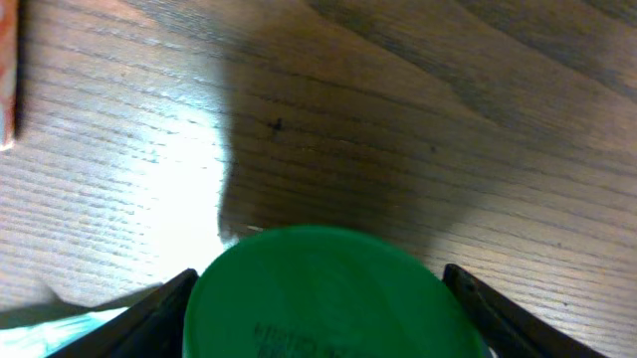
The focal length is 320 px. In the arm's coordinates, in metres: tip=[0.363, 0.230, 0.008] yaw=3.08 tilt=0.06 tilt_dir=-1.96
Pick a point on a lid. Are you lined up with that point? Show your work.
Lid: pixel (313, 292)
Going straight down, the gripper lands at: (314, 258)
Error right in the image ≈ -0.001 m
Error up in the image ≈ 0.016 m (measured in the arm's xy plane; from this camera angle, the point appears below the landing spot)
Image right, in the arm's axes = (cos(yaw), sin(yaw)) = (cos(3.08), sin(3.08)) = (-0.998, 0.062)
Image up, in the arm's axes = (-sin(yaw), cos(yaw)) = (-0.062, -0.998)
Move = error right × image right + error up × image up = -0.001 × (-0.998, 0.062) + 0.016 × (-0.062, -0.998) = (0.000, -0.016) m
Goal = tip + move = (0.363, 0.230) + (0.000, -0.016) = (0.363, 0.214) m
Length of the move = √(0.000² + (-0.016)²) = 0.016 m
Lined up (within 0.02 m)? 0.016 < 0.02, so yes
